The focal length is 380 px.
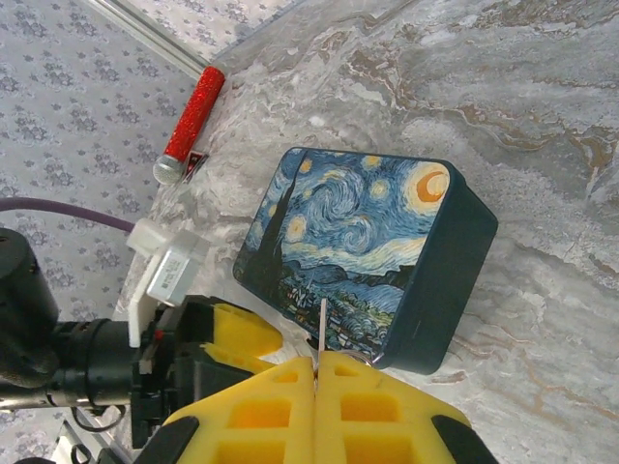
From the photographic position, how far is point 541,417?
20.7cm

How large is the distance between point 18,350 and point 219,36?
2.372 ft

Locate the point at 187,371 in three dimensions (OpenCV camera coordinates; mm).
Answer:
(-73, 82, 219)

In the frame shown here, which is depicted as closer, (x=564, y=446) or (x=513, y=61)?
(x=564, y=446)

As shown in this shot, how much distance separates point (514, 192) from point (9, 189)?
74.2cm

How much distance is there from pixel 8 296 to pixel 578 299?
0.317 meters

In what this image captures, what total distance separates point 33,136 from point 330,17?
54.1cm

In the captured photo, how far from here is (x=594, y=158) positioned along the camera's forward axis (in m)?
0.234

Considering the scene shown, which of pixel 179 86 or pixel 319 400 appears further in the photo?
pixel 179 86

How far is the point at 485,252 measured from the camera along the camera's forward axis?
256 millimetres

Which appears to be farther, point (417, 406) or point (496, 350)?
point (496, 350)

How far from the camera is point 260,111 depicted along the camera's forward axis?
56.7cm

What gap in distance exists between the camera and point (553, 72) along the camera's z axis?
0.890 feet

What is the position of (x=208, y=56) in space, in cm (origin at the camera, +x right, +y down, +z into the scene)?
(-22.9, -39.0, 83.6)

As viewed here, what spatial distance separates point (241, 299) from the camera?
0.435 meters

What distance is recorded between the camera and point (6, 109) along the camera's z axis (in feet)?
2.046

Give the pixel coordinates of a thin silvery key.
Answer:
(322,324)

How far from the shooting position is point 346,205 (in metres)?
0.258
